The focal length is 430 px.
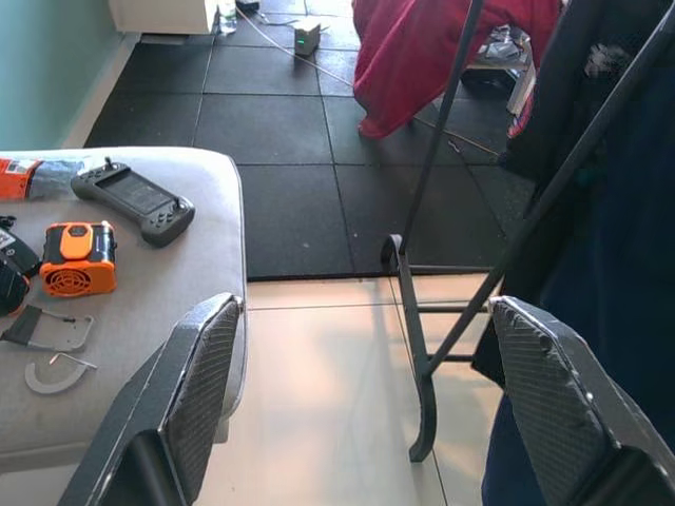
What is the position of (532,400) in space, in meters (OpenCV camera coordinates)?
(0.040, 0.030, 0.089)

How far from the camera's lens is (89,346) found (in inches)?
20.50

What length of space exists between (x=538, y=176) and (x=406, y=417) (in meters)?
0.570

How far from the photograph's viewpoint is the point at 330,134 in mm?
1449

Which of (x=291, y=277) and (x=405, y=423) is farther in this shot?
(x=291, y=277)

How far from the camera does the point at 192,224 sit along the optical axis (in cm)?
68.4

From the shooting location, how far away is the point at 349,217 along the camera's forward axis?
47.54 inches

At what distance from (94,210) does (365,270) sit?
0.627m

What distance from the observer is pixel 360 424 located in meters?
0.851

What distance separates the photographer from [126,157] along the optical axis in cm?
76.0

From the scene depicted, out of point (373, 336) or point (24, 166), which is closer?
point (24, 166)

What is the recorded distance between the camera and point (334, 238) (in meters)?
1.151

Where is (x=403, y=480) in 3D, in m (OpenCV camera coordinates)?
(0.122, 0.415, 0.793)

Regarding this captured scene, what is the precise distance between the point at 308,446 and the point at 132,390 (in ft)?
2.670

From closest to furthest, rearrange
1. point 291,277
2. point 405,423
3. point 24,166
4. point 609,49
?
1. point 609,49
2. point 24,166
3. point 405,423
4. point 291,277

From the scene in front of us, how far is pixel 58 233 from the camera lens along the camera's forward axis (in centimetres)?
55.9

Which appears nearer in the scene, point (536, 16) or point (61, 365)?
point (61, 365)

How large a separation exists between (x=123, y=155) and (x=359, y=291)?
0.589 metres

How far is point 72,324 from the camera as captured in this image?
534mm

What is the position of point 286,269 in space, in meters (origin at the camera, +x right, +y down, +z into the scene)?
(-0.124, 0.039, 1.070)

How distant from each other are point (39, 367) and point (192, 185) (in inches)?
14.29

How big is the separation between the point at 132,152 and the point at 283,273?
0.431m

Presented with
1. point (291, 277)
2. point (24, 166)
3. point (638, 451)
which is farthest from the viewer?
point (291, 277)
